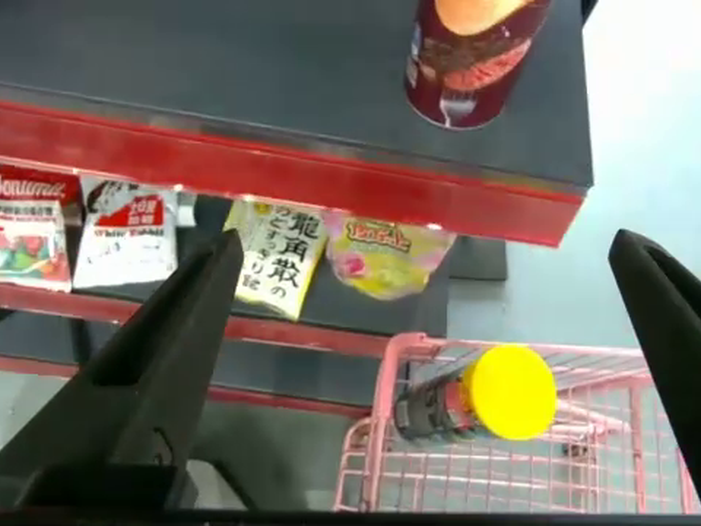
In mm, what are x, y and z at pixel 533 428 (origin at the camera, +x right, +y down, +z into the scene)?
(127, 116, 323)

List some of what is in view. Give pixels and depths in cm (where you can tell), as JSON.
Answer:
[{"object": "chip can", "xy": [498, 395], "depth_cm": 32.7}, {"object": "pink wire cart", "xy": [386, 358]}, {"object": "shelf", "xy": [286, 154], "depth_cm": 26.8}]

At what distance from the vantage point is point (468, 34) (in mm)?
216

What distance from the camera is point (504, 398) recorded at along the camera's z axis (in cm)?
32.7

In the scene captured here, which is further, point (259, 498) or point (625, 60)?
point (625, 60)

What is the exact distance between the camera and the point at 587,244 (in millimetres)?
1316

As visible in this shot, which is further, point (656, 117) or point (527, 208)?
point (656, 117)

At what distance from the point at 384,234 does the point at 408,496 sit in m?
0.683

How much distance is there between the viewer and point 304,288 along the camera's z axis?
2.150 ft

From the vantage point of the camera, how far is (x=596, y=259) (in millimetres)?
1286

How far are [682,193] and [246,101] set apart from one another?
5.114 feet

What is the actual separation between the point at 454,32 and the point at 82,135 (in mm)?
206

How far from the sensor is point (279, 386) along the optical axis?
3.243 ft

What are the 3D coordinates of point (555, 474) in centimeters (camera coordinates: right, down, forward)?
(45.1, 46.6, 102.1)

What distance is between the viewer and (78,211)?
2.211 feet

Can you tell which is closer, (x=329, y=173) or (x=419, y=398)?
(x=329, y=173)

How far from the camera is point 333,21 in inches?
12.19

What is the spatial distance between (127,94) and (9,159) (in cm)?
8.4
